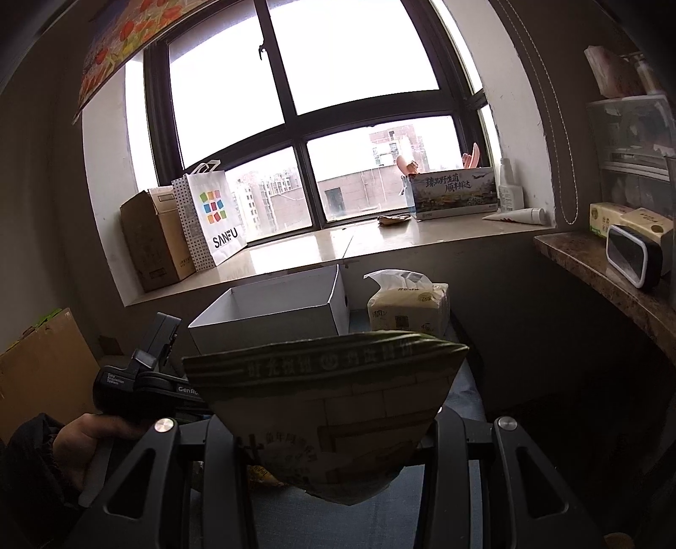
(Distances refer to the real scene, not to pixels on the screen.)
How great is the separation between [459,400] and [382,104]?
1078mm

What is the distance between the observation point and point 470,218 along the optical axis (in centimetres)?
70.5

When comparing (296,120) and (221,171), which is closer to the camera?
(296,120)

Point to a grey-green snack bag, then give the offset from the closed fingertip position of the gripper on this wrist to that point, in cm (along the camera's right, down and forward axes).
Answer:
(325, 406), offset (-0.3, -1.0, -7.2)

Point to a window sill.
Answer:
(338, 245)

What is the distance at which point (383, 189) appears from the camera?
104.5cm

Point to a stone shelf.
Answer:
(613, 279)

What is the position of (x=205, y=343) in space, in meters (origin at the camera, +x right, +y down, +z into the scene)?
(-0.246, 0.097, 0.451)

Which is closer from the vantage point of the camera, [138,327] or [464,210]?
[464,210]

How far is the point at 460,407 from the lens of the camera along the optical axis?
0.283m

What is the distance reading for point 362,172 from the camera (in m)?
1.030

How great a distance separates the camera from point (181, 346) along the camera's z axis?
808 millimetres

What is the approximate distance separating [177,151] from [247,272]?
100.0cm

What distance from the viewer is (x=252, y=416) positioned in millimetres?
58

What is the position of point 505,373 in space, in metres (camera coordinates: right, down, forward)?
(0.510, 0.240, 0.619)

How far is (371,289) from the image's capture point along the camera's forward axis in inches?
23.63

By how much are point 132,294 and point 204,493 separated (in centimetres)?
114.8

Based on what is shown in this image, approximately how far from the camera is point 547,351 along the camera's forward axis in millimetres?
560

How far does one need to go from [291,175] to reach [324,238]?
428 millimetres

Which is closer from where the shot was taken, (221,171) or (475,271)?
(475,271)
